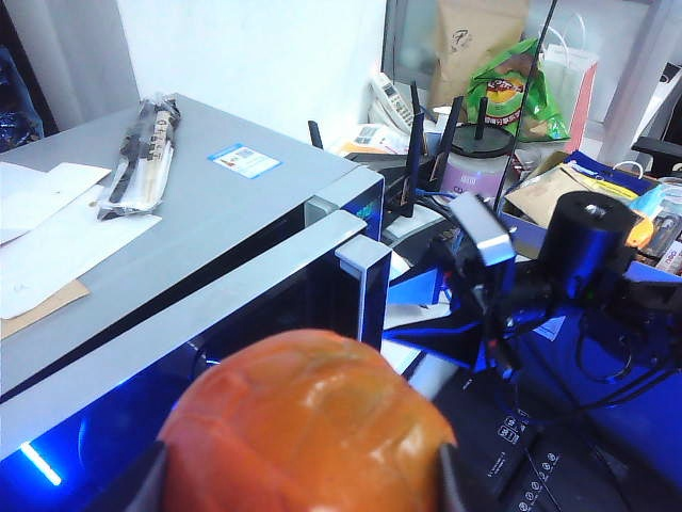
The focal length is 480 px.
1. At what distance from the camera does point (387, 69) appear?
That's 1.222 meters.
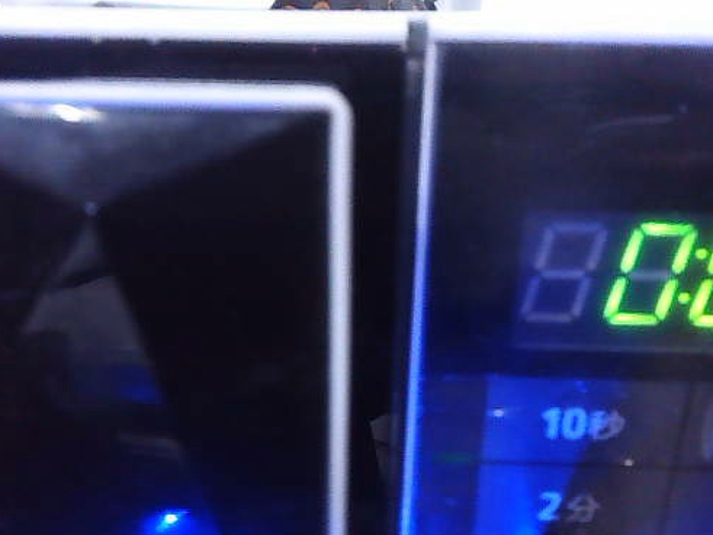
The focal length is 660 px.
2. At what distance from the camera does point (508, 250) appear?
That's 0.085 meters.
